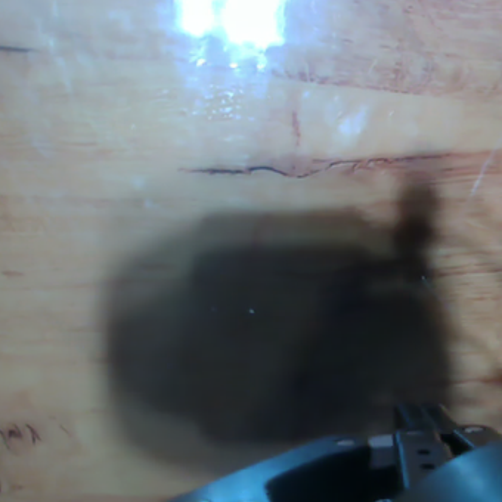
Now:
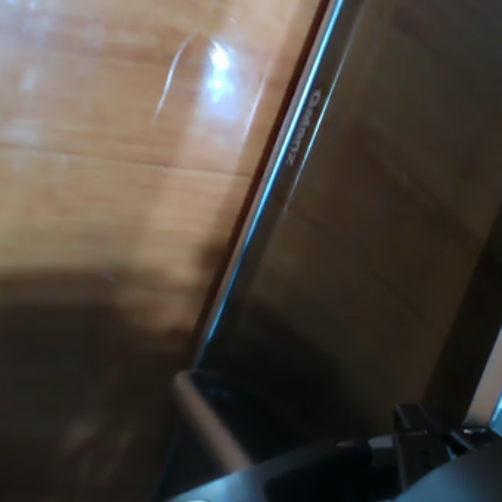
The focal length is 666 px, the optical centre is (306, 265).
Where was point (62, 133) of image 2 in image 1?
out of view
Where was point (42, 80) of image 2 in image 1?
out of view
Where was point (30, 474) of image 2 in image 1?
out of view
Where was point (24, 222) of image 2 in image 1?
out of view
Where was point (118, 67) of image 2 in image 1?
out of view
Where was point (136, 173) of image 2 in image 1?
out of view
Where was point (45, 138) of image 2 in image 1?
out of view
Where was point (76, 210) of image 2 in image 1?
out of view
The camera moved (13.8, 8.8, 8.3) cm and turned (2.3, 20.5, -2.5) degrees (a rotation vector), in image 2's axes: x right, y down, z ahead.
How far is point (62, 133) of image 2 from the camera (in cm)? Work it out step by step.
Match in image 1: out of view, so can't triangulate
Estimated depth ≈ 38.2 cm
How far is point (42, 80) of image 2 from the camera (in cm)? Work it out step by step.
Match in image 1: out of view, so can't triangulate
Estimated depth ≈ 37.1 cm
